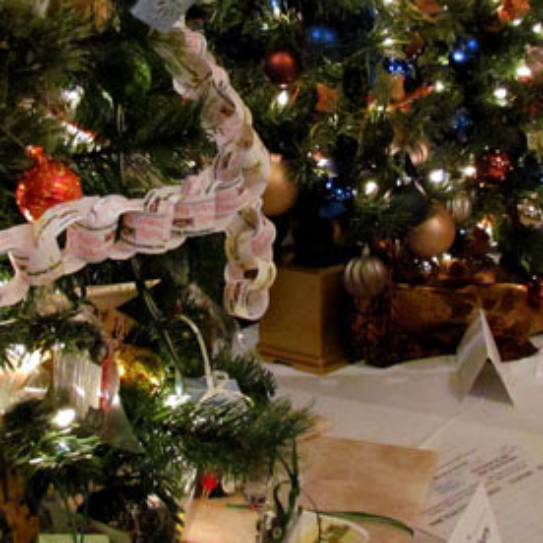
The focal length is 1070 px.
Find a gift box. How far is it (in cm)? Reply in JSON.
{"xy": [341, 494], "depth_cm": 102.4}
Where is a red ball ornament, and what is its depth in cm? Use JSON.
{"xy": [46, 185], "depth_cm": 77.2}
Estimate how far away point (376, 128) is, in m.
1.508
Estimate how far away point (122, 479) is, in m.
0.852
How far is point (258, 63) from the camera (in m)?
1.497
